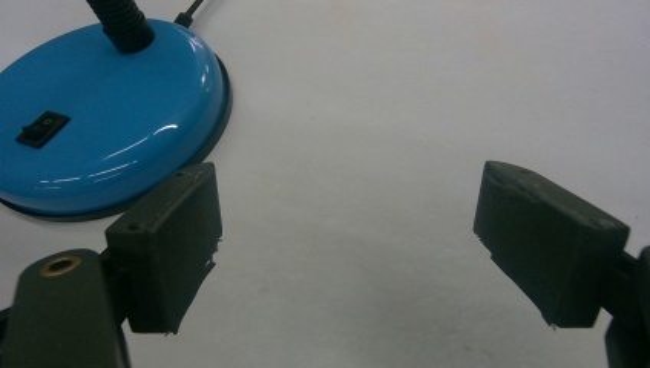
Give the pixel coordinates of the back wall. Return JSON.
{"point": null}
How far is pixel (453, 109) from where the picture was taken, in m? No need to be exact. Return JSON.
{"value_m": 0.19}
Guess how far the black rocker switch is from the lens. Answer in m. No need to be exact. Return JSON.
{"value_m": 0.16}
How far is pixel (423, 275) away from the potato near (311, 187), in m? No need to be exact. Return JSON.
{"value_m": null}
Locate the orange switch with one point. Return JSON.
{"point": null}
